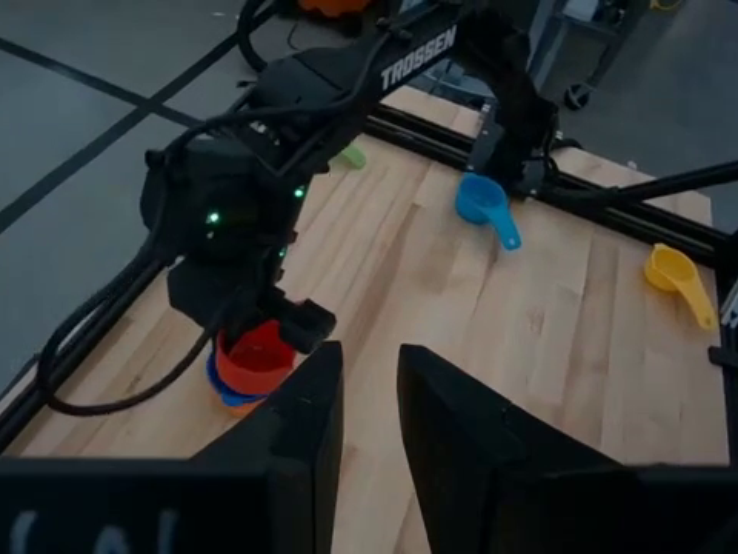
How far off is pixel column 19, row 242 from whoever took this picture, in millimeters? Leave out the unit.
1589
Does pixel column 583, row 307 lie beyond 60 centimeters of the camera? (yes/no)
Yes
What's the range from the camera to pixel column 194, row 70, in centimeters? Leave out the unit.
236.9
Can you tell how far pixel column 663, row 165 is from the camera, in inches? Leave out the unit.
98.7
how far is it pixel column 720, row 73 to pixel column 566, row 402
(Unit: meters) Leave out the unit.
3.574
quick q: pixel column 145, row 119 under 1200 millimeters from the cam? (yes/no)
No
